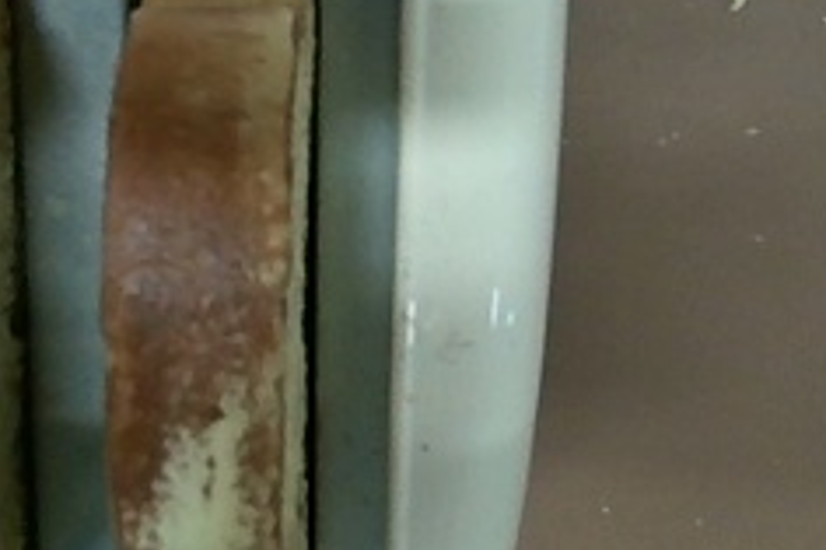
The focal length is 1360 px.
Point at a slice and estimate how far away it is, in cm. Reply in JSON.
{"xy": [218, 64], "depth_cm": 14.0}
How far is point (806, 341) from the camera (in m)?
0.353
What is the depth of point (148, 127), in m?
0.136
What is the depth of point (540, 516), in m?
0.369
